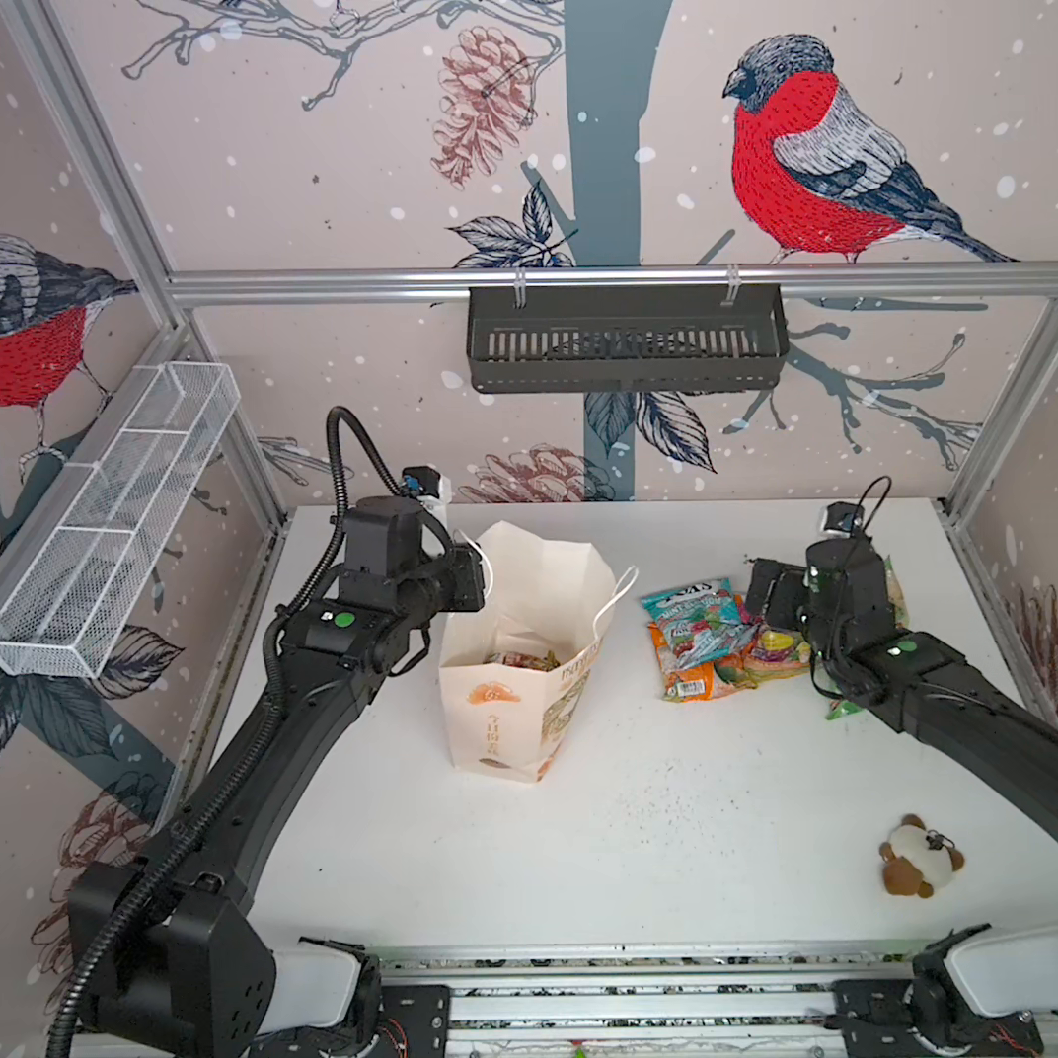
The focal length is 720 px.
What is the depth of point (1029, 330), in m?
1.02
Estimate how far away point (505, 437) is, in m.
1.17
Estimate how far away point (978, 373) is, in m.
1.07
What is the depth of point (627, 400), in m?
1.12
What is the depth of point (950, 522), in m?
1.26
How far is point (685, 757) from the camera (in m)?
0.94
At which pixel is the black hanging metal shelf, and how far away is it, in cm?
(532, 338), 95.8 cm
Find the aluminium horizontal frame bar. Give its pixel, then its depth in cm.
(698, 274), 94.4 cm
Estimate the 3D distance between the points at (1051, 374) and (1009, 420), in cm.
9.5
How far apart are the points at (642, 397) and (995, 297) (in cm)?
49.7
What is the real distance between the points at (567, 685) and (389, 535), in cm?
27.7
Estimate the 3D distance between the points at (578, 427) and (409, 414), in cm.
26.7
